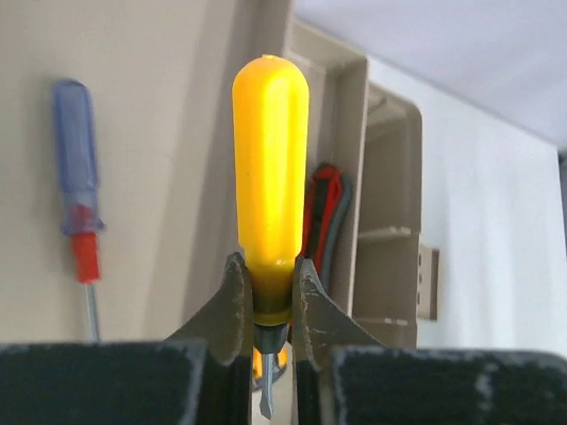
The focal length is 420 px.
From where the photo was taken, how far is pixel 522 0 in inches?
20.03

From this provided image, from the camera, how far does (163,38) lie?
25.8 centimetres

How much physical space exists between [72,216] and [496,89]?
0.719 meters

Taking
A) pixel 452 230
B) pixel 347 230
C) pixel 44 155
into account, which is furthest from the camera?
pixel 452 230

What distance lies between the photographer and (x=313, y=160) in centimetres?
38.7

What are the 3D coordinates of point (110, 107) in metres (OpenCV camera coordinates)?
(-0.100, -0.060, 0.235)

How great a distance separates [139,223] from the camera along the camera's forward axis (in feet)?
0.761

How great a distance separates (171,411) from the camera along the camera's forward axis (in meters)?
0.030

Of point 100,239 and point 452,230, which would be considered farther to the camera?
point 452,230

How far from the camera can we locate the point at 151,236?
0.234 m

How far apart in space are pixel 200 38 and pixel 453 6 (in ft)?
1.318

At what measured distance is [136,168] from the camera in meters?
0.236

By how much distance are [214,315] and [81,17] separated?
0.730ft

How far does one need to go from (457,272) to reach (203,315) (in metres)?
0.626

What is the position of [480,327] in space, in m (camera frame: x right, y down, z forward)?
(0.311, 0.183, 0.644)

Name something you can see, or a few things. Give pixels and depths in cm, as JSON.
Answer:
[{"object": "blue-and-red screwdriver", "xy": [77, 174], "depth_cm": 21.6}, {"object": "yellow screwdriver", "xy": [270, 158], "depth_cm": 9.9}]

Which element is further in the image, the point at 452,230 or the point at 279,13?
the point at 452,230

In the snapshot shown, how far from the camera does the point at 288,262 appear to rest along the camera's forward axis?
0.383ft
